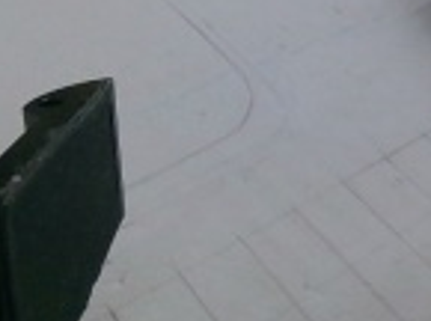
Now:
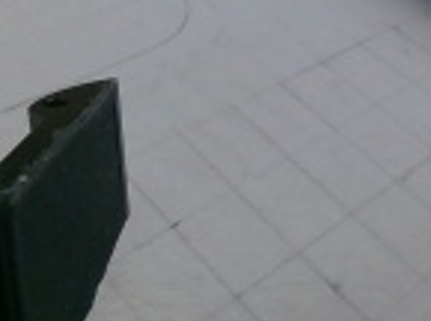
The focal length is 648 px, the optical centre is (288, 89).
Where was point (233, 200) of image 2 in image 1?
[294, 316]
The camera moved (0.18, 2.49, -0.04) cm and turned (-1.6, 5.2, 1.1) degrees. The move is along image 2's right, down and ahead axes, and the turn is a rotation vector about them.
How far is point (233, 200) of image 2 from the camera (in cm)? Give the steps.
In image 1: (294, 316)
Lens distortion: small
With the camera's turn undone = (294, 316) rotated by (1.6, -5.2, -1.1) degrees = (239, 297)
Parallax in y = 297 - 200 = 97 px
Pixels from centre = 297 - 89 = 208 px
Depth = (focal length × move down - pixels from centre × move ahead) / parallax = (648 × 2.49 - 208 × (-0.04)) / 97 = (1613.52 - (-8.32)) / 97 = 1621.84 / 97 = 16.7 cm
